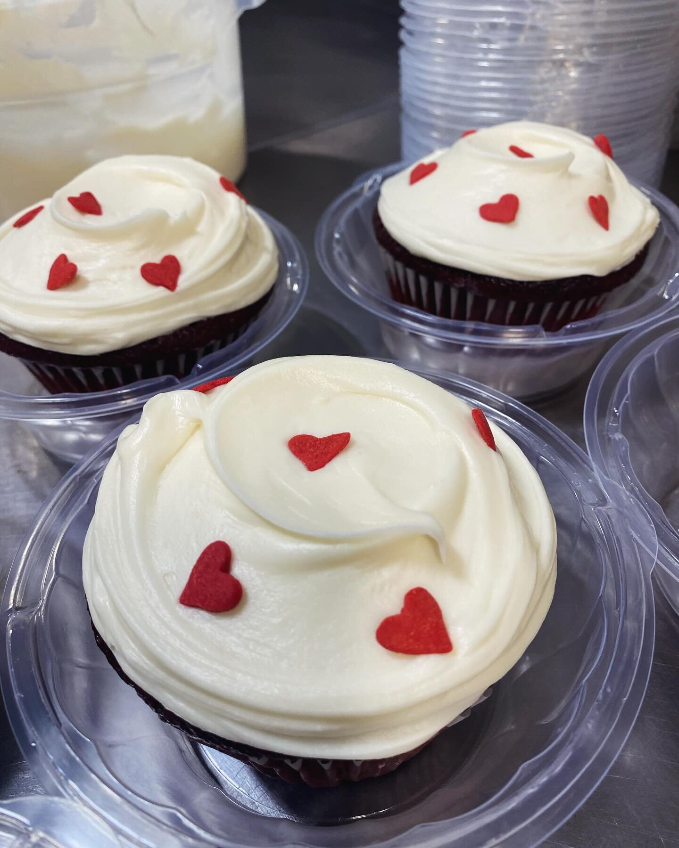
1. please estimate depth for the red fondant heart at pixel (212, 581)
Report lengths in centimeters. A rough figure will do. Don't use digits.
Sixteen centimetres
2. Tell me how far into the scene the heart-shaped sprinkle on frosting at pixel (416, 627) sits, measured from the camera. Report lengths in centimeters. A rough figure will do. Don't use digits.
Fifteen centimetres
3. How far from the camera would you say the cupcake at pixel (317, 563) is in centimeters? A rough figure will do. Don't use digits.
Sixteen centimetres
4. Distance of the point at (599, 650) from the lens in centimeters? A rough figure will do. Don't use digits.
Seventeen centimetres
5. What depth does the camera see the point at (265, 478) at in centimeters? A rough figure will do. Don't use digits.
Seventeen centimetres
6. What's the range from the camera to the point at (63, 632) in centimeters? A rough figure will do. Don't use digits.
Eighteen centimetres
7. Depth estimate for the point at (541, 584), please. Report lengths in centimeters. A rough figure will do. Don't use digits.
Seventeen centimetres
